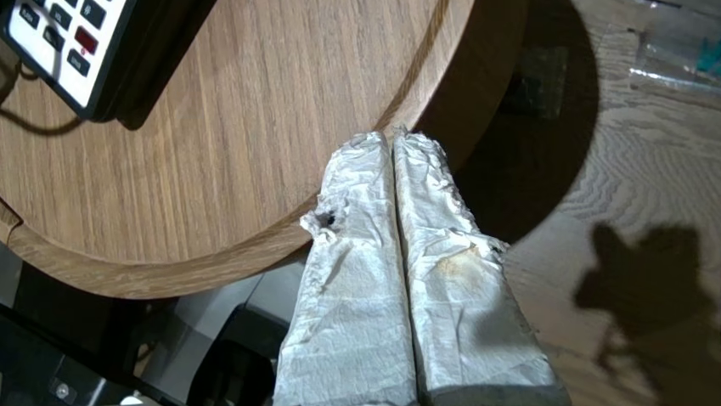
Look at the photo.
please estimate depth for the point at 193,375
Tell me briefly. Answer: The depth of the point at 193,375 is 69.6 cm.
Tell me the distance between the camera and the point at 277,323. Use a full sentence. Answer: The picture puts the point at 277,323 at a depth of 65.4 cm.
Camera distance of the point at 409,92? Tell me briefly. Answer: The depth of the point at 409,92 is 23.4 cm.
Depth of the point at 404,218 from the viewer? Use a full sentence. Answer: Seen from the camera, the point at 404,218 lies at a depth of 9.7 cm.
